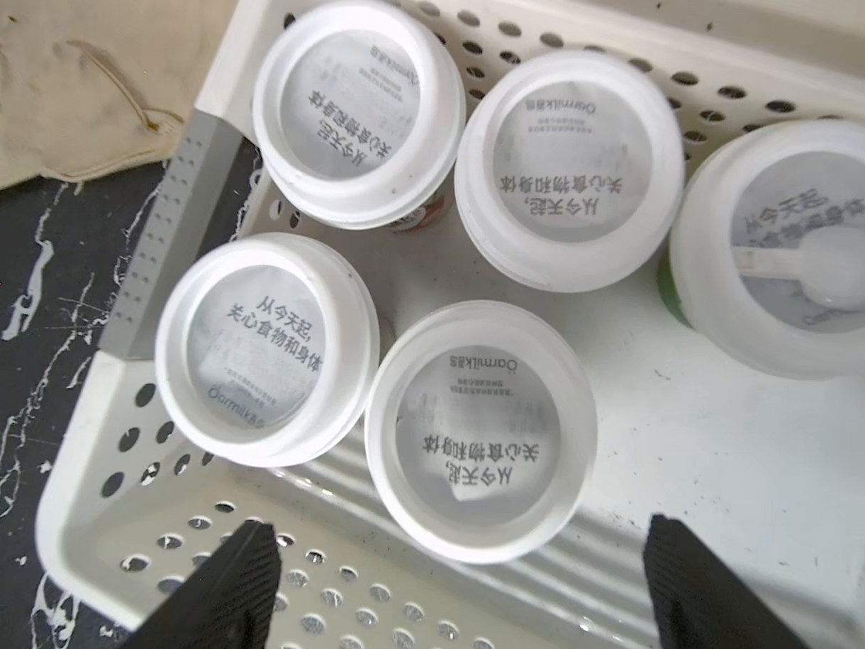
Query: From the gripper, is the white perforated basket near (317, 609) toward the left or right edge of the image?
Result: left
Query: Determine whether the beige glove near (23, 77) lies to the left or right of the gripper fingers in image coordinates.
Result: left
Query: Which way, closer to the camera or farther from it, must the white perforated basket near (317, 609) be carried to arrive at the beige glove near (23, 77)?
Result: farther
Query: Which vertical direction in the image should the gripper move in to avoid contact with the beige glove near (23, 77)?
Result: down
